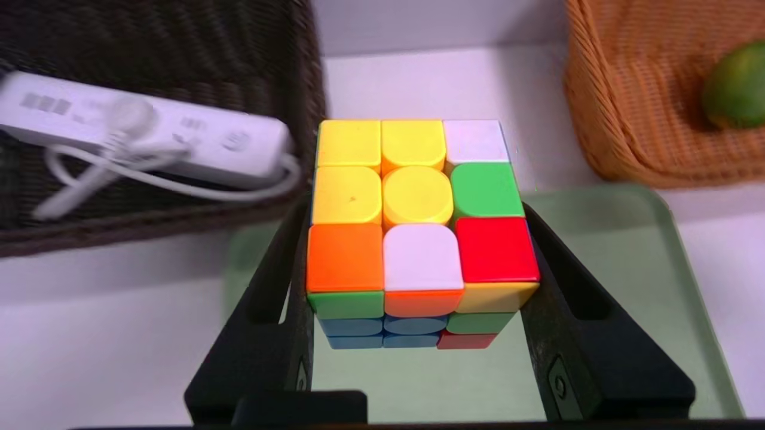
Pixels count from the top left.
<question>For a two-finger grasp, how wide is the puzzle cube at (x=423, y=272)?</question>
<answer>Around 2.3 inches, I'd say.</answer>
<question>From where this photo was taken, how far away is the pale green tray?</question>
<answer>Its depth is about 11.5 inches.</answer>
